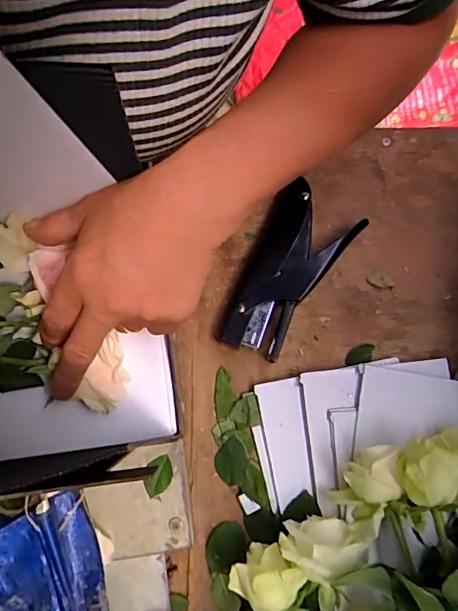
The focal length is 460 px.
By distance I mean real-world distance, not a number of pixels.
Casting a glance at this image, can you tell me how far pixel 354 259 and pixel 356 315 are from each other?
0.05 meters

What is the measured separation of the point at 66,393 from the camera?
0.29 metres

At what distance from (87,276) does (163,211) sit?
5.4 cm

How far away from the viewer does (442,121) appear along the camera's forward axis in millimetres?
1473

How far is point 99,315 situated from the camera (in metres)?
0.25

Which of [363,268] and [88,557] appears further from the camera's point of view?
[363,268]

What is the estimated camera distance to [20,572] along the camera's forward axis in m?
0.30

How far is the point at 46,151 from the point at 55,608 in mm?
280

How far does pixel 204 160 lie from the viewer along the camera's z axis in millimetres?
249

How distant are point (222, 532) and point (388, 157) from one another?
1.178 feet

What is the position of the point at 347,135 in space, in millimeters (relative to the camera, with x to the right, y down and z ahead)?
(78, -112, 306)

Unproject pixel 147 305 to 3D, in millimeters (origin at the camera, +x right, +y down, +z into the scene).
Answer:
(-45, 0, 258)

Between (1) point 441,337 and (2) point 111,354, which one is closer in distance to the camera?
(2) point 111,354

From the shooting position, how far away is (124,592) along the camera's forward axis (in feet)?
1.10

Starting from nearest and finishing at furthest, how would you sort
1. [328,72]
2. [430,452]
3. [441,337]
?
1. [328,72]
2. [430,452]
3. [441,337]

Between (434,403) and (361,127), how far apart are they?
0.21 meters

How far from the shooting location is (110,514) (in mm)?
340

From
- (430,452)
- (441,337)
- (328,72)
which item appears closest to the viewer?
(328,72)

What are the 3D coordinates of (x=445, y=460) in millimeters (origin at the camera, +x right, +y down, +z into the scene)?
(142, 101, 305)

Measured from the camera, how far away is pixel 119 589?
336 millimetres

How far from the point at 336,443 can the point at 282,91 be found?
0.843ft

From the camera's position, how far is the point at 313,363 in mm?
387
